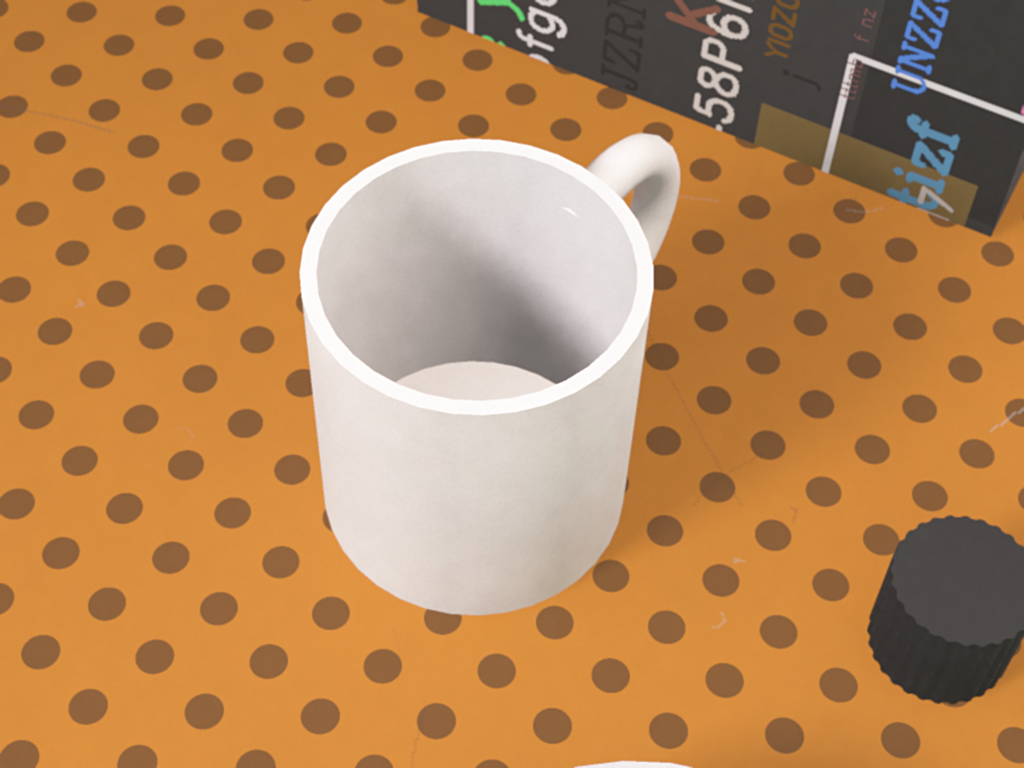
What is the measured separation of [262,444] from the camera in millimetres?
420

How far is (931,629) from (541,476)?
85mm

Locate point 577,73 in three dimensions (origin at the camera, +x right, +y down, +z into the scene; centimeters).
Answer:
(1.8, -8.3, 48.9)

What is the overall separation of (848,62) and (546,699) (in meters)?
0.17

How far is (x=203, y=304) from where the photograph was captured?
0.44 meters

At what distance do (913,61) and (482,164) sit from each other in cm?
11.9

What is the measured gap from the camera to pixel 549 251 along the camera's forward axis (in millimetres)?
390

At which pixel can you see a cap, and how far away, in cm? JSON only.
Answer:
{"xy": [949, 609], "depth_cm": 36.9}

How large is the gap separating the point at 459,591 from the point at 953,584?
0.10 metres

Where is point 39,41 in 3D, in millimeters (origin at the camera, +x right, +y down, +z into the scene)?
(-127, -92, 493)

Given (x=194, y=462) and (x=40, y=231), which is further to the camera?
(x=40, y=231)

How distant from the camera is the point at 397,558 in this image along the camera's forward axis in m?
0.38

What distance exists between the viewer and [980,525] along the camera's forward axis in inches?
14.99

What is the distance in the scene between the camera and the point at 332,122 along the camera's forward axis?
47.9 cm

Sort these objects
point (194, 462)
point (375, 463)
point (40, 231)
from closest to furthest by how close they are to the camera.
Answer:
point (375, 463) → point (194, 462) → point (40, 231)

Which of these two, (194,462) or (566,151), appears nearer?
(194,462)

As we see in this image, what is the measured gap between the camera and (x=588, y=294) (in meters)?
0.39

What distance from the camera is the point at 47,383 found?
0.43 m
